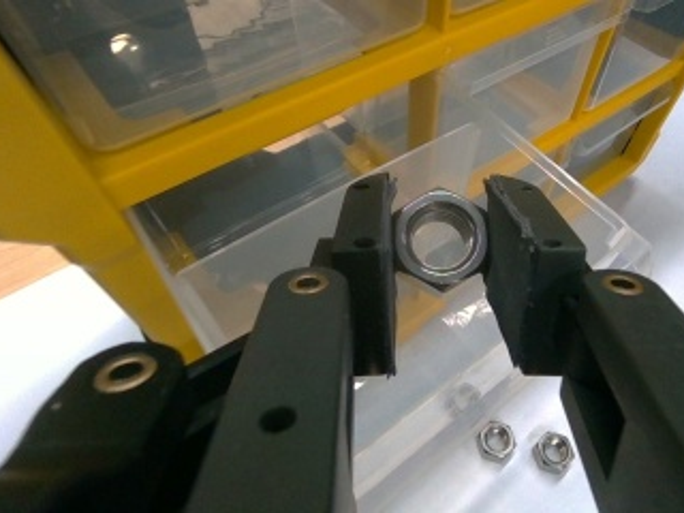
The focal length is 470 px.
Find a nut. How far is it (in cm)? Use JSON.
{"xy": [496, 439], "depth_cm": 28.7}
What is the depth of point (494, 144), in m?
0.170
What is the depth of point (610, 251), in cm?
13.8
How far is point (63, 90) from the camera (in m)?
0.106
